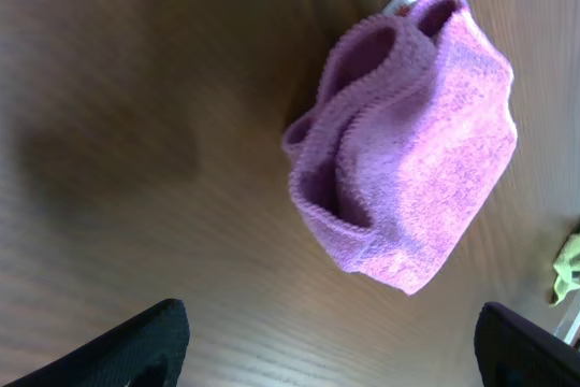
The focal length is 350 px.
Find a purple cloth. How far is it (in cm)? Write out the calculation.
Pixel: (401, 144)
Edge pixels: (329, 251), (473, 21)
Apparent span = √((473 - 329)² + (251 - 21)²) = 271 px
Real span ≈ 11.6 cm
Distance from the camera = focal length × real span / apparent span = 350 × 11.6 / 271 = 15.0 cm
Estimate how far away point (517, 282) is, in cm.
48.5
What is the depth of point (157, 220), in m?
0.132
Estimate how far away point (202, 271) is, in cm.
15.3
